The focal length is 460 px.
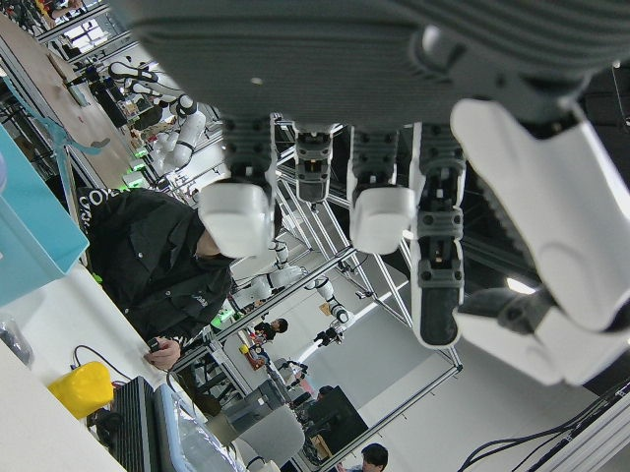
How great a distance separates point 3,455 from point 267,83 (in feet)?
1.371

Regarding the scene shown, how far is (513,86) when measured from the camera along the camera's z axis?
7.7 cm

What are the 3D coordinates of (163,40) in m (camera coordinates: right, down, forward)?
(-0.029, -0.037, 0.087)

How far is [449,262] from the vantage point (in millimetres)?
169

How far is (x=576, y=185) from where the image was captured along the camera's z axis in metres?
0.078

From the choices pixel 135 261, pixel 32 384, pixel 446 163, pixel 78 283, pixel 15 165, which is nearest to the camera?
pixel 446 163

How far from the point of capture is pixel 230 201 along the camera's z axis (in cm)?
15.8

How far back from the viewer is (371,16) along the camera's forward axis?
78 millimetres

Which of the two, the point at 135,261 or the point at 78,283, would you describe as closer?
the point at 78,283

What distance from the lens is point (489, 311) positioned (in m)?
0.148

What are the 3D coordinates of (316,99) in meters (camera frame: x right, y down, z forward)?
(0.000, -0.031, 0.105)

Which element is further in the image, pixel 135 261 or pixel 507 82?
pixel 135 261

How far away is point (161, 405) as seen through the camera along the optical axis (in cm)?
76.7

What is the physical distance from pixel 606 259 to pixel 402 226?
9.9 centimetres

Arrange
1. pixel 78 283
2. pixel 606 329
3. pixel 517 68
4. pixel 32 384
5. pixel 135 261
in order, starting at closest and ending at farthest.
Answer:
pixel 517 68, pixel 606 329, pixel 32 384, pixel 78 283, pixel 135 261

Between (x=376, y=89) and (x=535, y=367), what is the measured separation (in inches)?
3.80

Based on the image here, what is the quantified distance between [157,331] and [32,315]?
2.558 ft

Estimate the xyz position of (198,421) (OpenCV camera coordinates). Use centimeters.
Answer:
(-22.8, 36.1, 87.7)

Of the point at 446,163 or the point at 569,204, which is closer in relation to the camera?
the point at 569,204

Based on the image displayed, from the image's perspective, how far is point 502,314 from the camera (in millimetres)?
139

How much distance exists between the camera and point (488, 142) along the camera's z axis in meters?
0.084

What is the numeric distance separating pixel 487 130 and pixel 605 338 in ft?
0.189

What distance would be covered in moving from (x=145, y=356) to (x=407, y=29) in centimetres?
119.0
